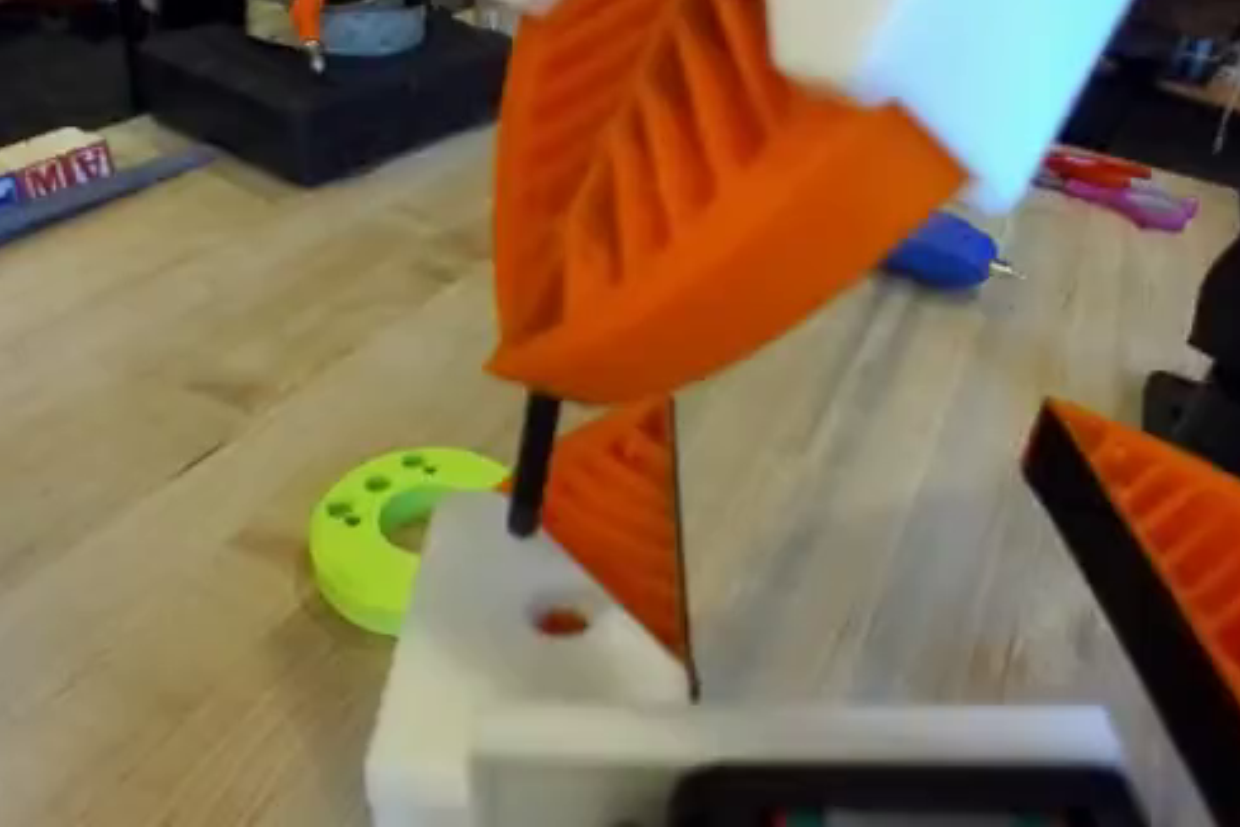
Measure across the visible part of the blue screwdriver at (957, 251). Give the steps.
True size ≈ 4.3 cm
Edge pixels: (946, 287), (967, 222)
Apparent size = √((967 - 946)² + (287 - 222)²) = 68 px
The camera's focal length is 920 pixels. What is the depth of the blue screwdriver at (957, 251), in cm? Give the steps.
Depth = focal length · true size / apparent size = 920 · 4.3 / 68 = 58.2 cm
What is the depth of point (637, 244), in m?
0.10
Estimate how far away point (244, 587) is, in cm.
34.9
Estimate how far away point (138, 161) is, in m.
0.61
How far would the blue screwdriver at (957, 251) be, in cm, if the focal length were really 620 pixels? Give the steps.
Depth = focal length · true size / apparent size = 620 · 4.3 / 68 = 39.2 cm
